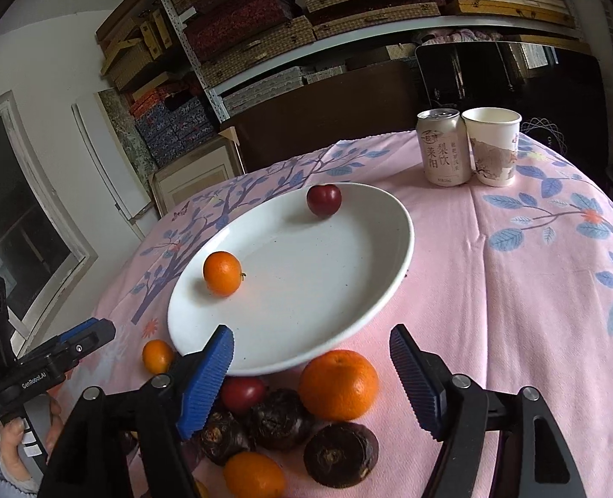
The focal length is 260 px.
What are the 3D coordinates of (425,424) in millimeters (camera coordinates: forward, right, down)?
(65, 38, 56)

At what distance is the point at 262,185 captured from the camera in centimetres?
50.7

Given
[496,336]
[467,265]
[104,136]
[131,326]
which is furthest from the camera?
[104,136]

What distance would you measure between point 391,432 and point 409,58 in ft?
3.77

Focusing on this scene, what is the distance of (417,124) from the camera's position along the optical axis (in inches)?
10.78

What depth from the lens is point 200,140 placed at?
1.28 m

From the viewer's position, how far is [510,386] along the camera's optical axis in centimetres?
10.6

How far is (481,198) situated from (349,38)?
971 mm

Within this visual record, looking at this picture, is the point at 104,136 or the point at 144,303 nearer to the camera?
the point at 144,303

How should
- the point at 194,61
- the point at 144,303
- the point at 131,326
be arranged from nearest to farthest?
the point at 131,326 < the point at 144,303 < the point at 194,61

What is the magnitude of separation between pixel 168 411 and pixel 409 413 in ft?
0.44

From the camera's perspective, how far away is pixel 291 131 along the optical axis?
108.6 centimetres

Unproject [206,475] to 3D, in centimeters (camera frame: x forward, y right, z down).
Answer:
(12.8, -7.5, 16.3)

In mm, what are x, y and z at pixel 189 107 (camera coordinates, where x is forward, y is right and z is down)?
(1170, -630, -767)

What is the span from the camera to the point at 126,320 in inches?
13.04

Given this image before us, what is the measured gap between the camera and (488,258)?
7.23 inches

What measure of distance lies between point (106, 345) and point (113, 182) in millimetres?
1281

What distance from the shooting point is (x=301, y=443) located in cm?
13.3

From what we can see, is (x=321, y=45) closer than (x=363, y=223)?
No

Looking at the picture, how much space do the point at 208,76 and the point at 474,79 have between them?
3.686 ft

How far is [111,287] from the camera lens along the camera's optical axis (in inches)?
17.01

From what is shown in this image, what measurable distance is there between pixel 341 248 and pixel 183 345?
0.18 m

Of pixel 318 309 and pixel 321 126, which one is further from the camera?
pixel 321 126
